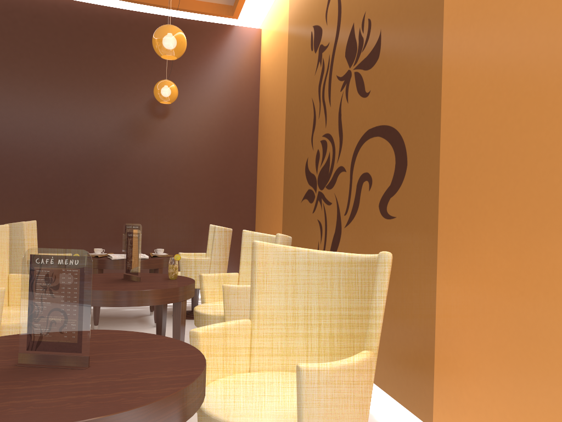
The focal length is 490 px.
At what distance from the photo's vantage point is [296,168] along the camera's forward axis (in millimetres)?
4940

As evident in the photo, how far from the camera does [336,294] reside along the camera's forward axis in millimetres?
2040

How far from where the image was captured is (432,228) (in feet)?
8.10

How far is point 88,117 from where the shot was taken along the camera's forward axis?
6.24 metres

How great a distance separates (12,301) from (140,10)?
469 centimetres

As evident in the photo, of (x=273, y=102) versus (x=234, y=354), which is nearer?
(x=234, y=354)

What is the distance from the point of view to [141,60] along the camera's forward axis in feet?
21.2

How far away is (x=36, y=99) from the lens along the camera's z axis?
601 centimetres

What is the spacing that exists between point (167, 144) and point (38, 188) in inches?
66.4

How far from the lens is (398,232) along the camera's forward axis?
9.23ft

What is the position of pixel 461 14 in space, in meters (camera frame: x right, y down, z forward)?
(0.85, -0.93, 2.29)

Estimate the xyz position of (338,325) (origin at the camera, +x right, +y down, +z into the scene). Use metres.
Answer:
(0.24, 0.47, 2.01)

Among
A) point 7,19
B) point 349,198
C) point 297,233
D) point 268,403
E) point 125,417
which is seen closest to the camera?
point 125,417

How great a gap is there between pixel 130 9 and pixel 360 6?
4.27 metres

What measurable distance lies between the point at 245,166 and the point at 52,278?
5.52 metres

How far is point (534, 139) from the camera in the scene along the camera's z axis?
1.82m

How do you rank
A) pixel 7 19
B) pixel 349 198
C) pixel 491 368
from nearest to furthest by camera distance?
pixel 491 368, pixel 349 198, pixel 7 19

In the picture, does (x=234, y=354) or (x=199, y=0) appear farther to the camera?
(x=199, y=0)

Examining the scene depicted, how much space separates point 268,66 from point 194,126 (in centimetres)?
129

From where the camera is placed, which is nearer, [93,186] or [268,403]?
[268,403]

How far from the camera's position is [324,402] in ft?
4.90

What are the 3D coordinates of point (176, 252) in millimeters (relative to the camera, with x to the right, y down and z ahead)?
(-1411, 562, 6605)

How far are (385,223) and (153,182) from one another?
4.26m
